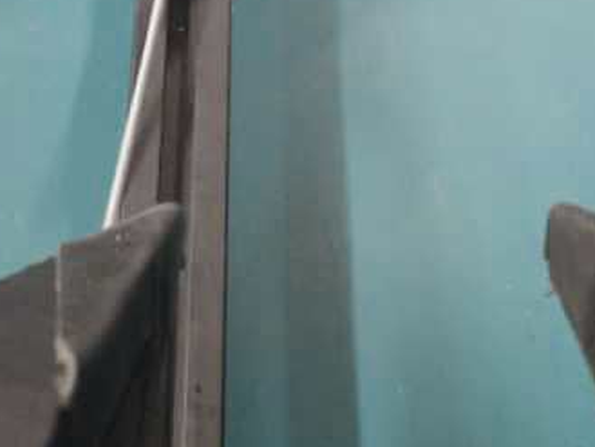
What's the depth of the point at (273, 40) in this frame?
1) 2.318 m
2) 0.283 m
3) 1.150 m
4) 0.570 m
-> 2) 0.283 m
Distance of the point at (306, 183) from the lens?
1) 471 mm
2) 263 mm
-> 2) 263 mm
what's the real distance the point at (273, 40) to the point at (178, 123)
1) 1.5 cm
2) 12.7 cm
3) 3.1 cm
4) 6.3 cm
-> 4) 6.3 cm
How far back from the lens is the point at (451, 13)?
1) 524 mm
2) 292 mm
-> 2) 292 mm
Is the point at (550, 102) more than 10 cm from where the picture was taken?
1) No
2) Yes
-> 2) Yes
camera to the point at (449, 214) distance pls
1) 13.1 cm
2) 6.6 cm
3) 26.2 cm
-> 3) 26.2 cm
